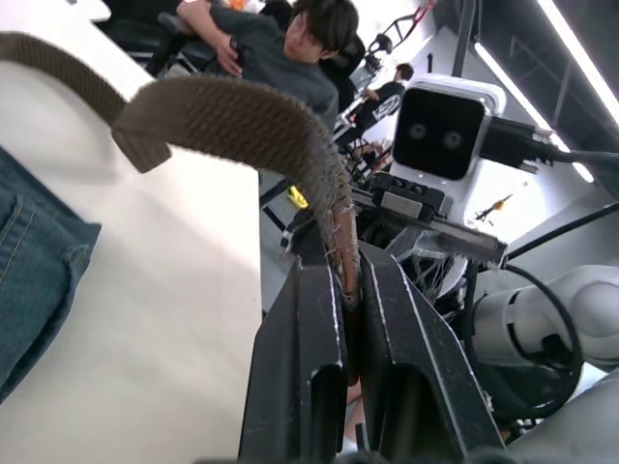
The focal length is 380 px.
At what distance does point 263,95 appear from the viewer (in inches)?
3.09

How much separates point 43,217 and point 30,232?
0.015m

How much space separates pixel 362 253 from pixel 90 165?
311 millimetres

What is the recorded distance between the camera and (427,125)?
0.191 m

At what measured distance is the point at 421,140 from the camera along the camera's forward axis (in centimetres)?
19.5

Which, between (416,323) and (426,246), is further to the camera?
(426,246)

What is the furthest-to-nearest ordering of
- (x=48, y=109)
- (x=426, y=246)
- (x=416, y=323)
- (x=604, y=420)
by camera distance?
(x=48, y=109) > (x=604, y=420) > (x=426, y=246) > (x=416, y=323)

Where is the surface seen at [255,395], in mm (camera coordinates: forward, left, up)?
(59, 8, -26)

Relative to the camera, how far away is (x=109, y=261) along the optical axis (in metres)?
0.274

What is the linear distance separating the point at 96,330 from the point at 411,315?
226 millimetres

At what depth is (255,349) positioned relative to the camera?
0.064 m

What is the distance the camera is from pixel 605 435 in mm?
235

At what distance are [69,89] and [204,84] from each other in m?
0.361

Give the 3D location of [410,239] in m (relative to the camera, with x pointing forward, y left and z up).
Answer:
(0.162, -0.044, -0.004)

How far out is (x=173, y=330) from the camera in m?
0.282

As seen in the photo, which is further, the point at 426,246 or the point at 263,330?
the point at 426,246

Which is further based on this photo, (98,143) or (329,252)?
(98,143)

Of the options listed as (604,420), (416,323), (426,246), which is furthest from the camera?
(604,420)

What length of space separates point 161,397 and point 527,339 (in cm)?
25.7

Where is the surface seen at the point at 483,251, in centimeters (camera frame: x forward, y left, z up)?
(16.3, -7.6, -1.0)

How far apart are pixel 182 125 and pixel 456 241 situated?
12.7cm

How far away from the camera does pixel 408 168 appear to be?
0.200 m

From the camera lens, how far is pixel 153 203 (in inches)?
14.02
